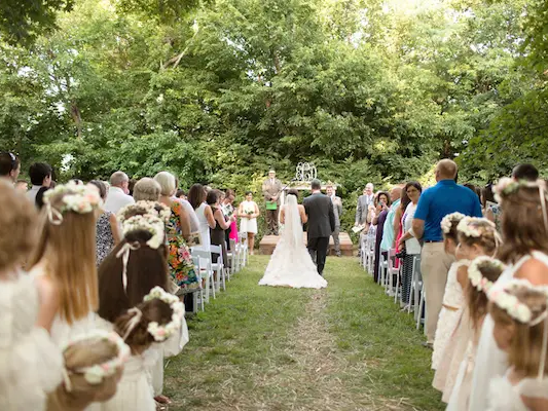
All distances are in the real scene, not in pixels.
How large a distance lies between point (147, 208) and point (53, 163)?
22.8 m

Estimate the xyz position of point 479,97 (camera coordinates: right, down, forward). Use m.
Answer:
(8.85, -4.67, 25.48)

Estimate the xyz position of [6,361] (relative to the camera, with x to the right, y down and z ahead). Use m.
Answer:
(-0.95, 0.55, 2.14)

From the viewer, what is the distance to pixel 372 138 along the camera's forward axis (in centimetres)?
2512

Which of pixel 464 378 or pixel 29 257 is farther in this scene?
pixel 464 378

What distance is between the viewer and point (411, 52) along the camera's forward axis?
94.0 ft

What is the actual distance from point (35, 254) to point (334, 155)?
74.9 feet

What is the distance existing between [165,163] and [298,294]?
15.6 m

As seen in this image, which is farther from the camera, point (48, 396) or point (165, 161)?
point (165, 161)

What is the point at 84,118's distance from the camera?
27.8 metres

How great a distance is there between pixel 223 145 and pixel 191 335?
18672 millimetres

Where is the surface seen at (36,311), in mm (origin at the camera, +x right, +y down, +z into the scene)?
(-899, 403, 2275)

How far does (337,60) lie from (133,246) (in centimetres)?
2240

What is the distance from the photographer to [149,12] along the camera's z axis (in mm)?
11906

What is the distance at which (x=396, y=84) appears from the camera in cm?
2483

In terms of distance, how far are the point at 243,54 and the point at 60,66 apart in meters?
7.80

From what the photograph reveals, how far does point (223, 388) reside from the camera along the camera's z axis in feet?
18.3

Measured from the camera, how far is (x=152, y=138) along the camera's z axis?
2569cm

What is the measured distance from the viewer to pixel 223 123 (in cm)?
2709

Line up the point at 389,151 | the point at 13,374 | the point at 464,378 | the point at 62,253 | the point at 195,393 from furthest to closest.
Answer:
the point at 389,151 → the point at 195,393 → the point at 464,378 → the point at 62,253 → the point at 13,374

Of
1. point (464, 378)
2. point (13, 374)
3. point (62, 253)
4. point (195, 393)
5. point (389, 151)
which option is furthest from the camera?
point (389, 151)

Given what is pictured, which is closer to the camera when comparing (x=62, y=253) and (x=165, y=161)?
(x=62, y=253)

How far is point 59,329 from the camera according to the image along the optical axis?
2749 mm
